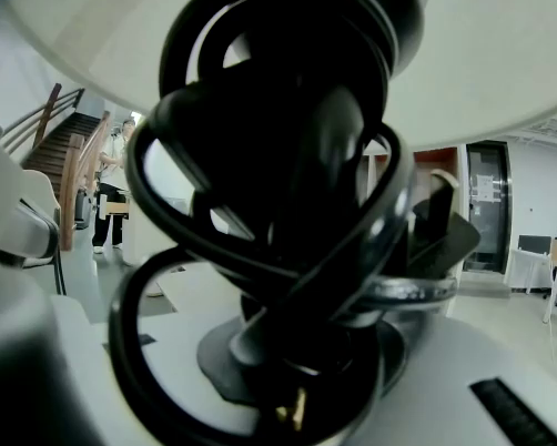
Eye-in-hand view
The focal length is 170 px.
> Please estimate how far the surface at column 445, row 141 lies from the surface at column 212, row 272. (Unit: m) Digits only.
1.103
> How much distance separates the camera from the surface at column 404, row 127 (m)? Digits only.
0.442
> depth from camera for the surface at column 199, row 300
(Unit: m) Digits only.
0.527
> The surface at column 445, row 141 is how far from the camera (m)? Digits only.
0.355
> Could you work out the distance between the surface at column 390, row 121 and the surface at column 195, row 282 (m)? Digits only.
0.989
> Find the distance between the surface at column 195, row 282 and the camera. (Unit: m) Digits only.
0.651
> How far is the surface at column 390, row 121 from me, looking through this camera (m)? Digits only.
0.473
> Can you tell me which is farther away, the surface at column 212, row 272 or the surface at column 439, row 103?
surface at column 212, row 272
